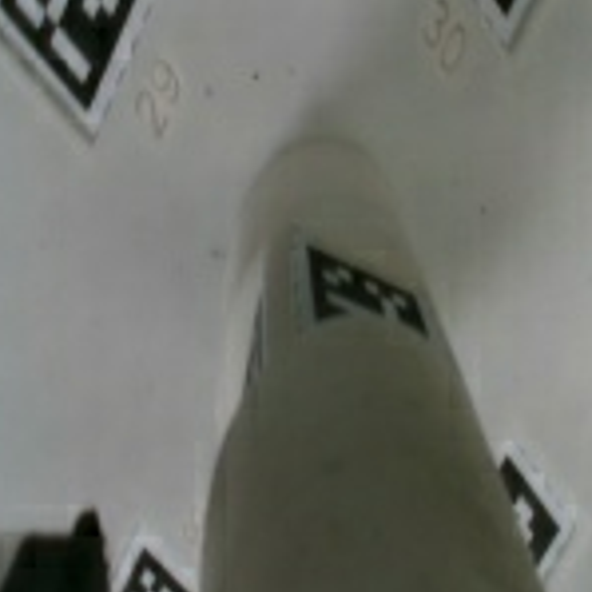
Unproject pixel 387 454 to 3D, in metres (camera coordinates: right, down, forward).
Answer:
(0.010, 0.010, 0.068)

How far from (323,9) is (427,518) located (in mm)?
82

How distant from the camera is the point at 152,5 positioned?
0.127 meters

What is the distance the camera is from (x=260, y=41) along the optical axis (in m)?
0.130

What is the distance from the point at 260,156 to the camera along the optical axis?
0.444ft

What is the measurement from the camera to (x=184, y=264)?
0.140 m

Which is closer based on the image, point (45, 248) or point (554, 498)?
point (45, 248)

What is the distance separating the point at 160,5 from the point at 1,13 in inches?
1.20

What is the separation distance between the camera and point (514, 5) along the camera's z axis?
0.432ft

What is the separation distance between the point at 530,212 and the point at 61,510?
116mm

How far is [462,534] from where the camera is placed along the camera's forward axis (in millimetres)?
62

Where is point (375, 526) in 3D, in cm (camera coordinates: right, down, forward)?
(0.8, 1.3, 6.1)

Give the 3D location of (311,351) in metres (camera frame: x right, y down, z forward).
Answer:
(0.002, 0.004, 0.083)

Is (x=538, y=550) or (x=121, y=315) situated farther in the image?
(x=538, y=550)

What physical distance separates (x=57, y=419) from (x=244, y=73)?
6.2 centimetres

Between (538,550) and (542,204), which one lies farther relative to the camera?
(538,550)

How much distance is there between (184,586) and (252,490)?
0.301 ft

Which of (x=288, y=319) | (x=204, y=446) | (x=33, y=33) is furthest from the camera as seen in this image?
(x=204, y=446)

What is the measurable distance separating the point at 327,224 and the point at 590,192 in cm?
6.8

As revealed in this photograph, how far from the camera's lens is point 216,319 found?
0.143 metres

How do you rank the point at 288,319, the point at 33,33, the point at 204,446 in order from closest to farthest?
the point at 288,319, the point at 33,33, the point at 204,446

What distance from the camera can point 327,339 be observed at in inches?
3.28

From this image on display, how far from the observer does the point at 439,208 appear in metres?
0.141
